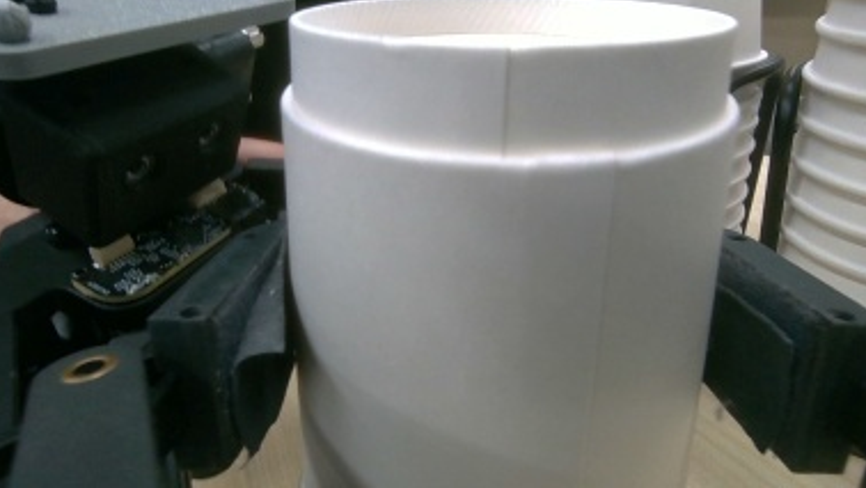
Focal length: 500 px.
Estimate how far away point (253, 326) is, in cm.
6.9
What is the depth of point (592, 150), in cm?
4.9
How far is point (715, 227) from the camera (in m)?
0.063
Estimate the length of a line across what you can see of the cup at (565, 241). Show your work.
Real size: about 5.6 cm
Endpoints: (289, 241), (720, 241)
Apparent size = 720 - 289 = 431 px
